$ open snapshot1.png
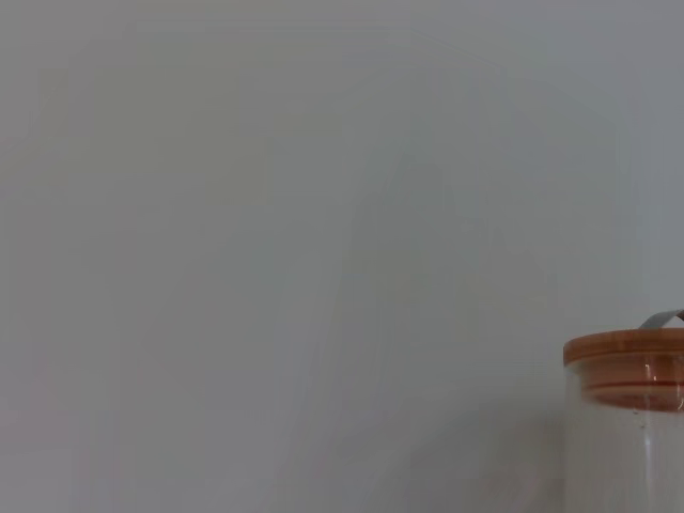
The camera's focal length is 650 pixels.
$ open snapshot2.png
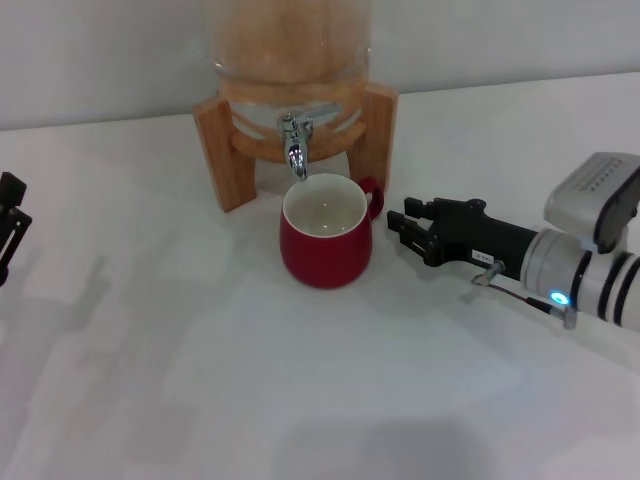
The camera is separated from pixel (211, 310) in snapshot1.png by 0.471 meters.
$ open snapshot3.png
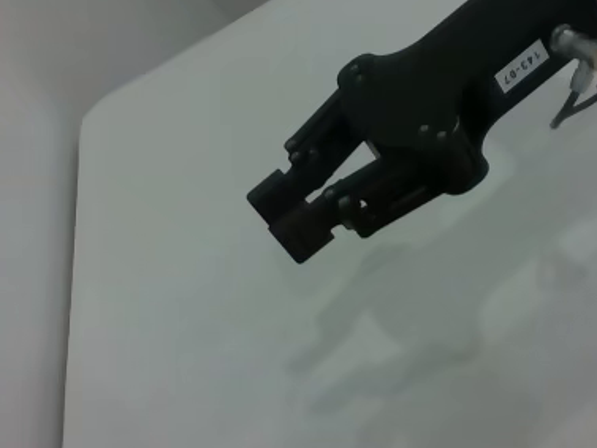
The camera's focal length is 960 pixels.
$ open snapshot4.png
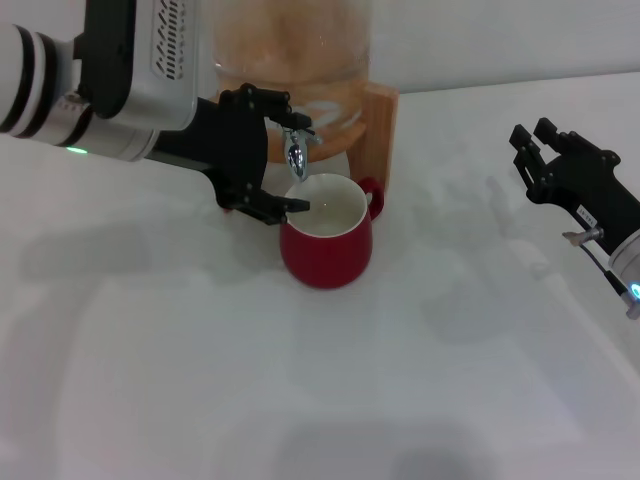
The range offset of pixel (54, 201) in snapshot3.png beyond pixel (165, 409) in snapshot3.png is 0.163 meters.
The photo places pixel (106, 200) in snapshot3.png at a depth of 0.583 meters.
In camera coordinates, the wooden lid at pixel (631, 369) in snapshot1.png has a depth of 0.397 meters.
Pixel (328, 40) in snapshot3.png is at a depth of 0.558 meters.
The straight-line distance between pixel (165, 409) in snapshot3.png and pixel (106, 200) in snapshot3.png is 0.174 meters.
